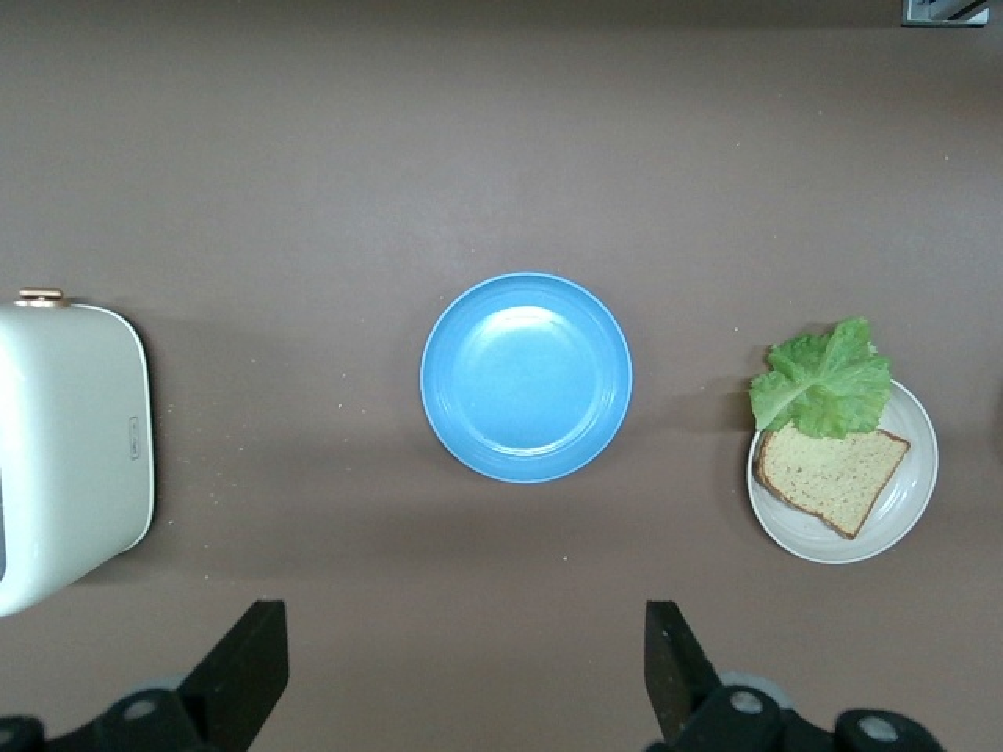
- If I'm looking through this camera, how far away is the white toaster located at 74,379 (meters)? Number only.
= 0.453
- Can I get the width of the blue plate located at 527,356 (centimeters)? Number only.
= 19.9
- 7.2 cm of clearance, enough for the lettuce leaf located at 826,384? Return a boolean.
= False
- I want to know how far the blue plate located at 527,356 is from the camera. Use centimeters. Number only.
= 58.4
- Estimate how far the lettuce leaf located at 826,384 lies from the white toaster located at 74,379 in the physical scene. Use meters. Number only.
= 0.641
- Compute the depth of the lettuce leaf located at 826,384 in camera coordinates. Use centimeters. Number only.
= 57.4
